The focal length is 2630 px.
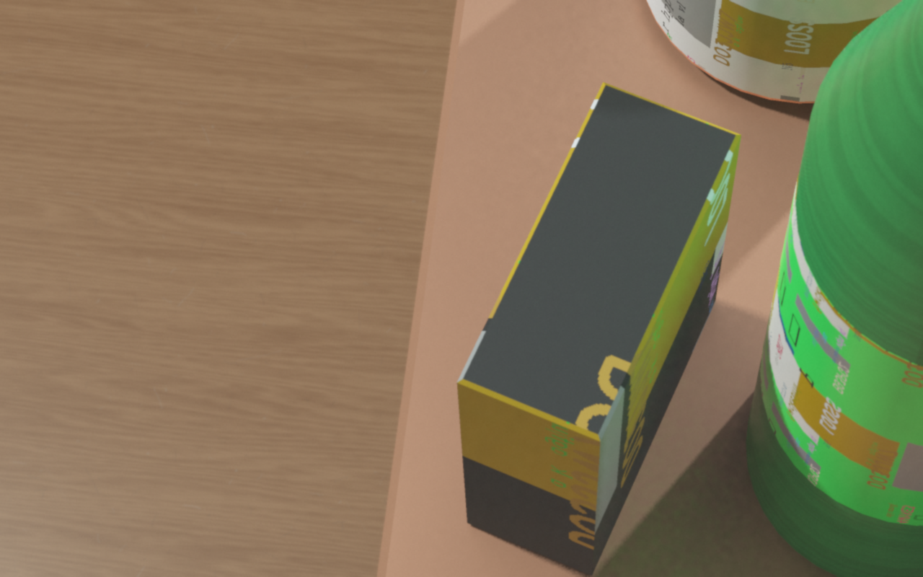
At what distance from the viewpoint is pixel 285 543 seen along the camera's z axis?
1307 millimetres

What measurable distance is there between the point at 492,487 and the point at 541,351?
5.2cm

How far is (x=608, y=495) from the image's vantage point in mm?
512

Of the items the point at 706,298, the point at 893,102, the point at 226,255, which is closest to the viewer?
the point at 893,102

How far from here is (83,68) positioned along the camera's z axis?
1419mm

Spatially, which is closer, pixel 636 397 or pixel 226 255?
pixel 636 397

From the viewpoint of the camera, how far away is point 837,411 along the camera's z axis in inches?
18.41

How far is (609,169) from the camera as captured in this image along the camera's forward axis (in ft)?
1.603

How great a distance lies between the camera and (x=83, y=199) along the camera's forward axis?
4.552 ft

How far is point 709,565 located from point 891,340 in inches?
4.80

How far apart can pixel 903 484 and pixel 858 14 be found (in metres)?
0.111

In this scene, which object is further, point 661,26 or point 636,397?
point 661,26

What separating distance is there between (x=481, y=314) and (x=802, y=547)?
0.279 ft

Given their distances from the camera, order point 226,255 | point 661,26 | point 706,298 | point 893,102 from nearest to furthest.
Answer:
point 893,102, point 706,298, point 661,26, point 226,255

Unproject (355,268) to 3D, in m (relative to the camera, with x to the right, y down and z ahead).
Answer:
(-0.055, -0.010, 1.367)

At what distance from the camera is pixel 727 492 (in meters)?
0.546

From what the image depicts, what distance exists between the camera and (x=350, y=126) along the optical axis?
140.1cm

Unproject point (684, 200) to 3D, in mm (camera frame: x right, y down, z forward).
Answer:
(41, -16, 486)

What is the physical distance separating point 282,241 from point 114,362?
10.8 centimetres

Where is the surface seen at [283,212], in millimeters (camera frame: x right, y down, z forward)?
(-94, -40, 1381)

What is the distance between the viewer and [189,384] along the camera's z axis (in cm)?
134.3

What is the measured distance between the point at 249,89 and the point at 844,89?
3.329 ft
